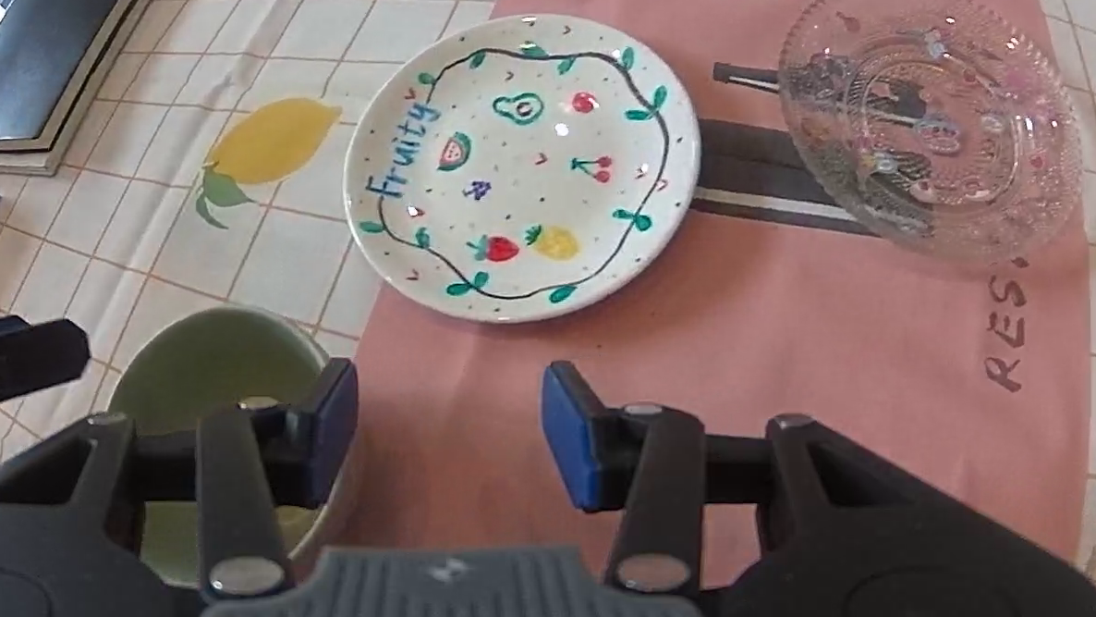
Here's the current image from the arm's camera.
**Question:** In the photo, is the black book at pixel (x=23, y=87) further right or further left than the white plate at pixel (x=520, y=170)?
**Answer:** left

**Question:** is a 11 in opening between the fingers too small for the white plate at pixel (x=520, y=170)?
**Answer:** no

